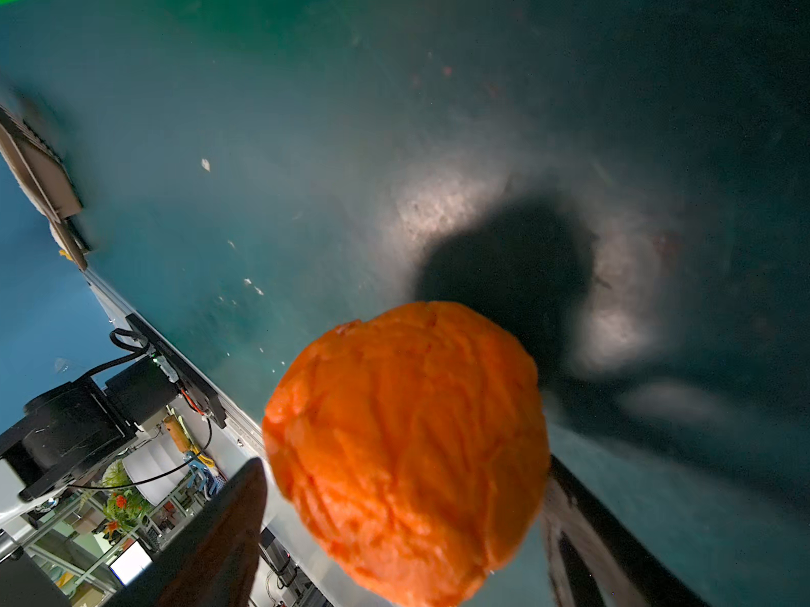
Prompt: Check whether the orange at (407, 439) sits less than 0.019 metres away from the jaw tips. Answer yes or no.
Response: no

